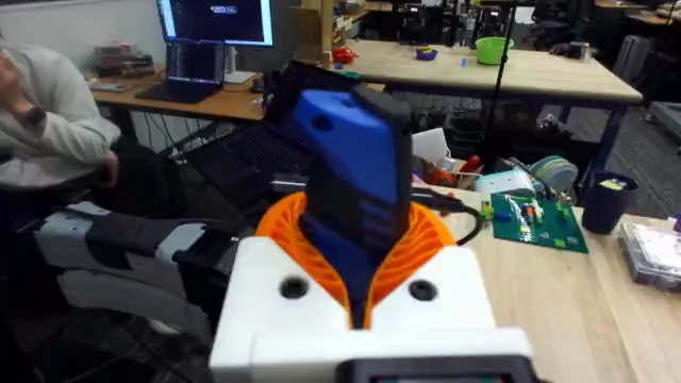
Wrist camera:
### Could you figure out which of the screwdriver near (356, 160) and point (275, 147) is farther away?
point (275, 147)

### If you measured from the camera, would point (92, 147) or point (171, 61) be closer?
point (92, 147)

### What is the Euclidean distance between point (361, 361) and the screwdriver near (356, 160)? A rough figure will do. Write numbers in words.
seven centimetres

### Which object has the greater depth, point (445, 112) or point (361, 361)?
point (445, 112)

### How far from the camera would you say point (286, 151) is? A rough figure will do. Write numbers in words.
one hundred two centimetres

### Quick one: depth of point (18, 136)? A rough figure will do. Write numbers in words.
one hundred eighteen centimetres

